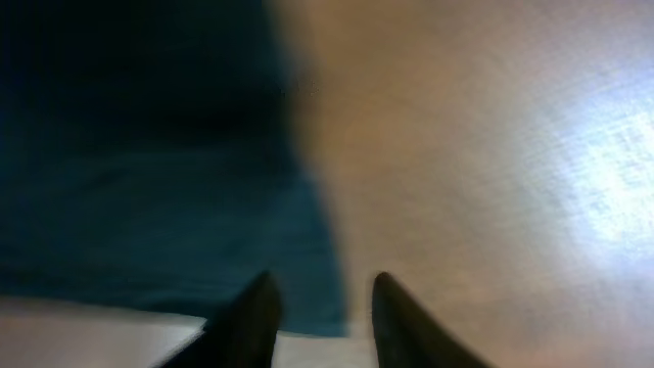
The along-axis distance from the fingertips to the dark fabric at 159,200 works out to 0.078 metres.
